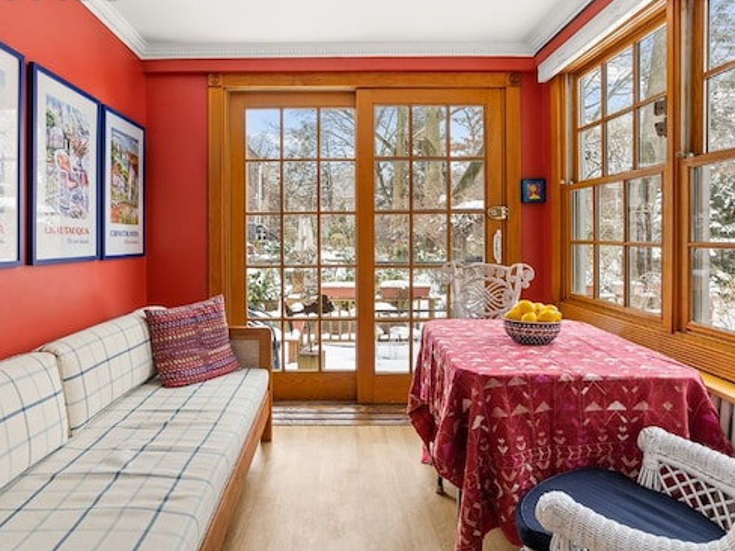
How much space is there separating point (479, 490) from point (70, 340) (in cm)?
172

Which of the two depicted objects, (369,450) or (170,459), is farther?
(369,450)

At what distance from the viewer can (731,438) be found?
188 cm

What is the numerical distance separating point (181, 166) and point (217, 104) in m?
0.51

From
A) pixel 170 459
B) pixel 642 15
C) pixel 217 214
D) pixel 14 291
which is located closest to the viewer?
pixel 170 459

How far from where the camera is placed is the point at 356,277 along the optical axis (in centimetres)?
372

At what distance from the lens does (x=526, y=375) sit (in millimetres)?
1668

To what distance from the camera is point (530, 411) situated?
1660mm

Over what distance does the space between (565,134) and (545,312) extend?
177 centimetres

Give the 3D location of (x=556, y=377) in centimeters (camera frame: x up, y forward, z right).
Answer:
(-32, 168, 60)

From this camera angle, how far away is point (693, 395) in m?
1.75

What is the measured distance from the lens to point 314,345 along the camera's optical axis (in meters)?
3.80

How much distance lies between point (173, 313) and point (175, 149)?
1413 mm

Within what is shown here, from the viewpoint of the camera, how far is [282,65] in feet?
11.5

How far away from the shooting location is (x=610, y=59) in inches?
115

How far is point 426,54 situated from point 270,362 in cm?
234

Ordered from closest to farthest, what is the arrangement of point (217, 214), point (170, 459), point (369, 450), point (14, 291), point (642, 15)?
point (170, 459), point (14, 291), point (642, 15), point (369, 450), point (217, 214)

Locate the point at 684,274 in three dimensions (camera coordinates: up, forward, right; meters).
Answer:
(0.01, 2.30, 1.37)

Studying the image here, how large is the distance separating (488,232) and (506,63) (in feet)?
3.90

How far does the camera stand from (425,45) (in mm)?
3521

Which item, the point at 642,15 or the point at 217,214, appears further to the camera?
the point at 217,214

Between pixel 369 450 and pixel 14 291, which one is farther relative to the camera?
pixel 369 450

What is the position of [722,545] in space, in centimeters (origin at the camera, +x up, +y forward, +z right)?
(-54, 108, 70)
